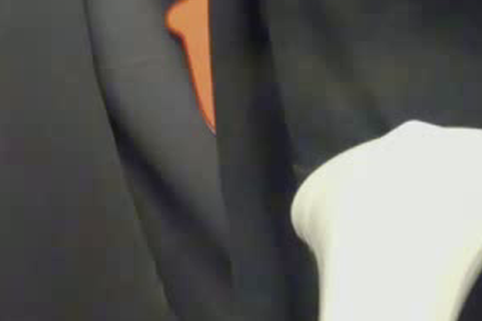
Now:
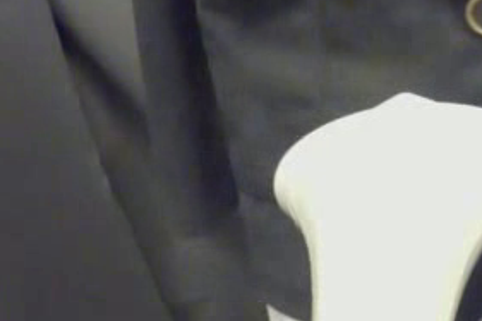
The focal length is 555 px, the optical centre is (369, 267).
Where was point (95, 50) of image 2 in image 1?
[154, 157]
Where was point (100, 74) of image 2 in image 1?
[161, 186]
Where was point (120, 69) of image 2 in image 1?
[185, 185]
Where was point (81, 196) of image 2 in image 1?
[134, 299]
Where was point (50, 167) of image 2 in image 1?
[104, 270]
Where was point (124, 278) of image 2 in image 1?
out of view
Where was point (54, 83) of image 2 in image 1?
[108, 186]
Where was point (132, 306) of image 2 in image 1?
out of view
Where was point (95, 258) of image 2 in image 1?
out of view
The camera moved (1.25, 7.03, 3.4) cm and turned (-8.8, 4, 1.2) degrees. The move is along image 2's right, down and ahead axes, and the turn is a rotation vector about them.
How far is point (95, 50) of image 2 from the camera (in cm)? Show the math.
Match in image 1: (154, 157)
Lens distortion: too large to triangulate
Depth ≈ 70.3 cm
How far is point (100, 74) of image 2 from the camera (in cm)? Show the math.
Match in image 1: (161, 186)
Lens distortion: too large to triangulate
Depth ≈ 73.3 cm
